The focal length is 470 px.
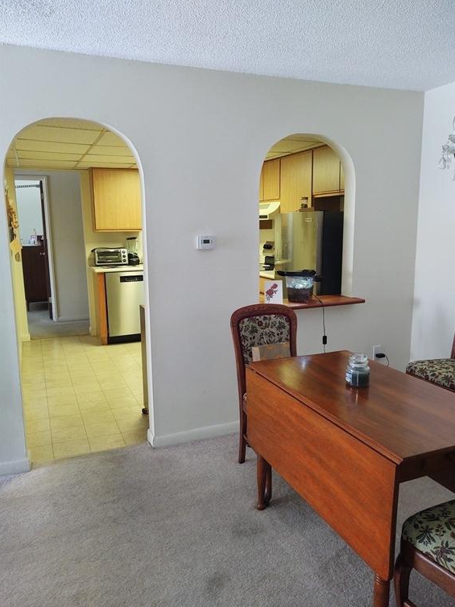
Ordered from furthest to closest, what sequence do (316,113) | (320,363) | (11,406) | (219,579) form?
(316,113) > (11,406) > (320,363) > (219,579)

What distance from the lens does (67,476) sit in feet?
9.11

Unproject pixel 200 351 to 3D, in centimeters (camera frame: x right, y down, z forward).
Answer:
(-18, 33, 318)

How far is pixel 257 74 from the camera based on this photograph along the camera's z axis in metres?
3.06

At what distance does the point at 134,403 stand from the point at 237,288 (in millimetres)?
1465

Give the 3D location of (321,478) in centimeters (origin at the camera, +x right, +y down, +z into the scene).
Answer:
(36, 67, 178)

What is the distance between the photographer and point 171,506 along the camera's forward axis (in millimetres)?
2456

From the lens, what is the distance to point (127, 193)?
5.96 metres

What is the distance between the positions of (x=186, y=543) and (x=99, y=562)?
392 millimetres

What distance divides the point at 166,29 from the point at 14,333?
1.85 metres

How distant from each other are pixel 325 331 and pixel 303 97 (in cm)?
170

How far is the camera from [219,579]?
1.95 m

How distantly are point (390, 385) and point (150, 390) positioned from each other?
167cm

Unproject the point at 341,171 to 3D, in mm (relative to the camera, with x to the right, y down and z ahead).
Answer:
(1010, -1178, 4140)

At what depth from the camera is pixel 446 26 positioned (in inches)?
93.6

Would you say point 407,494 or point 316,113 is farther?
point 316,113

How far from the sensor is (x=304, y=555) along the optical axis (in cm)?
207

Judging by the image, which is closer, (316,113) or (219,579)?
(219,579)

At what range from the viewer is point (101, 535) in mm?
2242

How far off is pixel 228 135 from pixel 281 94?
49 cm

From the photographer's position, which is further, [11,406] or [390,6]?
[11,406]

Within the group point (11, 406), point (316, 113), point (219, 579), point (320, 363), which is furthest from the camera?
point (316, 113)

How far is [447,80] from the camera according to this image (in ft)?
10.7
